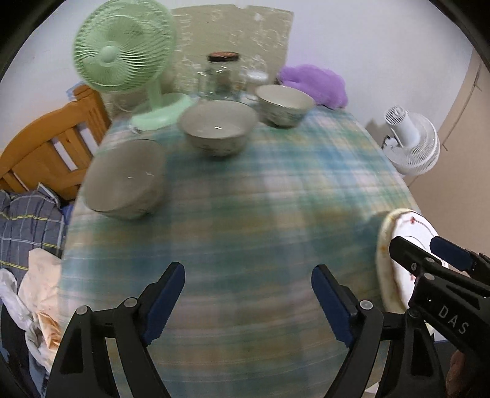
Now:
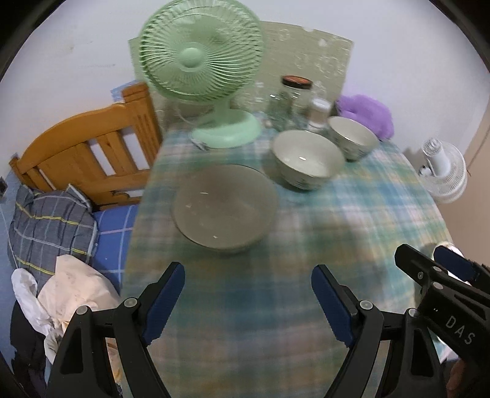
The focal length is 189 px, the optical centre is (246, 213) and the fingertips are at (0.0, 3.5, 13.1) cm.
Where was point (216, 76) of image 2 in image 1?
[131, 66]
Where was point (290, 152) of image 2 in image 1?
[204, 122]
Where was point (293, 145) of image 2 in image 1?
[207, 115]
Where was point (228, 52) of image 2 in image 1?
[139, 44]
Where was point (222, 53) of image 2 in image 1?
[134, 46]
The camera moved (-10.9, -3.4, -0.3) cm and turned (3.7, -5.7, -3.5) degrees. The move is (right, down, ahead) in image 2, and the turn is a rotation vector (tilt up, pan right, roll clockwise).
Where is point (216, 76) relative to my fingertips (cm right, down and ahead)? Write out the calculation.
Same point in image 1: (131, 66)
Lens distortion: too large to triangulate
Depth by eye ≈ 22.6 cm
Right of the camera ≈ -4.5 cm
Down from the camera ≈ -20.7 cm
From the fingertips = (right, down, depth) − fingertips = (-4.5, -20.7, 22.6) − (0.0, 3.5, 13.1) = (-4.5, -24.2, 9.5) cm
Between the fingers? no
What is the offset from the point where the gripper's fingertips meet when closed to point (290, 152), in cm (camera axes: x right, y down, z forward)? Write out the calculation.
Same point in image 1: (204, 122)
Lens distortion: too large to triangulate
Depth by eye ≈ 31.6 cm
Right of the camera ≈ 7.8 cm
Down from the camera ≈ -10.9 cm
From the fingertips = (right, down, depth) − fingertips = (7.8, -10.9, 31.6) − (0.0, 3.5, 13.1) = (7.8, -14.4, 18.5) cm
Between the fingers? no
